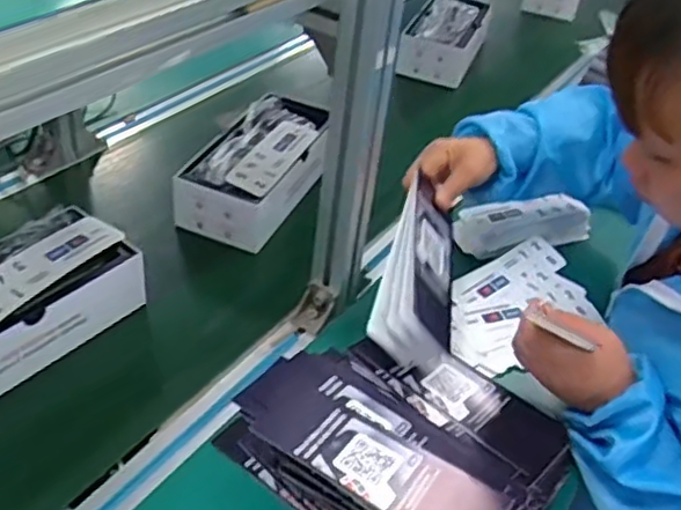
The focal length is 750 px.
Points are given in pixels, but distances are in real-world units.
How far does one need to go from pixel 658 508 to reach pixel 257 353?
0.411 meters

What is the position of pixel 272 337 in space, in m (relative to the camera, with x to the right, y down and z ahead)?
(-0.074, 0.090, 0.819)

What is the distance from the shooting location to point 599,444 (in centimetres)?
68.8

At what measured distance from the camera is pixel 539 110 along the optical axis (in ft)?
2.889

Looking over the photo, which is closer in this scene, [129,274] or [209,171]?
[129,274]

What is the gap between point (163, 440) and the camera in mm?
680

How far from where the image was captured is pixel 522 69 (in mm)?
1612

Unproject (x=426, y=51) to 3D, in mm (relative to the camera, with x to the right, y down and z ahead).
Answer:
(146, -345, 1253)

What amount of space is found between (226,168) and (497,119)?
1.074 feet

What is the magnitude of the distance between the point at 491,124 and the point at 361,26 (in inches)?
9.87

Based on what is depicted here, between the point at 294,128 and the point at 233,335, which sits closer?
the point at 233,335

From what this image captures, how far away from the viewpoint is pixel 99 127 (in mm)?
1097

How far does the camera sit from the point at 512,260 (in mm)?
926

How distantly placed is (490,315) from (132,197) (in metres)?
0.496

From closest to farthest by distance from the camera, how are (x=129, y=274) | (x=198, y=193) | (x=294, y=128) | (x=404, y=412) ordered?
(x=404, y=412) → (x=129, y=274) → (x=198, y=193) → (x=294, y=128)

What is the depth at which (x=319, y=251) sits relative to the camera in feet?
2.631

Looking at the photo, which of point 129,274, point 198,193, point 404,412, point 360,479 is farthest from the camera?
point 198,193

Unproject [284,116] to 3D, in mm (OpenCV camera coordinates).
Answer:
(-77, -191, 1017)

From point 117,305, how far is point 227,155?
0.807ft

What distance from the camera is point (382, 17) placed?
629 mm

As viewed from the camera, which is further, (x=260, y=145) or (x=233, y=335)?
(x=260, y=145)

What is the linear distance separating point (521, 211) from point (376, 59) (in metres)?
0.412

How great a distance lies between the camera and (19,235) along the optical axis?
0.770 m
